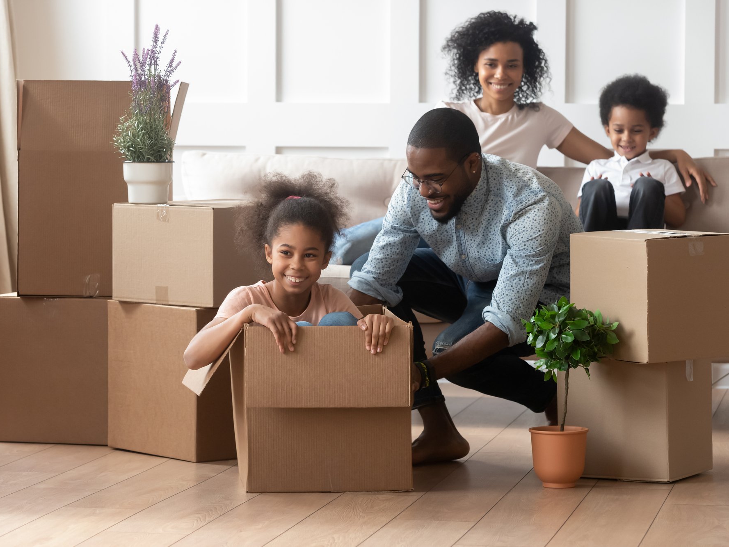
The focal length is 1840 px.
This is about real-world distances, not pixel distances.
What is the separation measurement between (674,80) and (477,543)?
390 centimetres

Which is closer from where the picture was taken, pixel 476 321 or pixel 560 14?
pixel 476 321

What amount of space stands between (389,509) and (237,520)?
0.99ft

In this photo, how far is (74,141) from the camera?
4516mm

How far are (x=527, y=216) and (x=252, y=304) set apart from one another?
71 centimetres

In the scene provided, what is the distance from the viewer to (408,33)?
703 centimetres

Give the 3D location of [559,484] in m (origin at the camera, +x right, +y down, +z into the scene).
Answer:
(0.41, 0.44, 3.83)

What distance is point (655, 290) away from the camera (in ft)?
11.9

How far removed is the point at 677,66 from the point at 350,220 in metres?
1.50

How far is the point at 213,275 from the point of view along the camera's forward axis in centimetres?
413

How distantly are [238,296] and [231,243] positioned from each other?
0.41 metres

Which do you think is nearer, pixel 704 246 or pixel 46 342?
pixel 704 246

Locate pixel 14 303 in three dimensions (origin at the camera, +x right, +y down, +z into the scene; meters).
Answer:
(-0.89, 0.08, 4.68)

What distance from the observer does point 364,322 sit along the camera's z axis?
346 centimetres

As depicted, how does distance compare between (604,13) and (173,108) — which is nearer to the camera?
(173,108)

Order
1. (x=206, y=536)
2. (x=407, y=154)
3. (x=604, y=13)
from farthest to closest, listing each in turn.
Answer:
(x=604, y=13), (x=407, y=154), (x=206, y=536)

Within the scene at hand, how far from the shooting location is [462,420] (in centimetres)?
530

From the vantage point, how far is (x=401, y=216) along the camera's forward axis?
434 centimetres

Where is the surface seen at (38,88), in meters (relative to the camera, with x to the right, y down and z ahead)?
(-0.80, -0.46, 4.54)

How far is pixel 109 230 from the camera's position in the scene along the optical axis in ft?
15.0

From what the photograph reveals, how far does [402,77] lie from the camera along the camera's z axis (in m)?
7.04

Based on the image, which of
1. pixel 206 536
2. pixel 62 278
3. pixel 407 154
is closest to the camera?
pixel 206 536

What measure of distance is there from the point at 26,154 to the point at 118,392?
63 cm
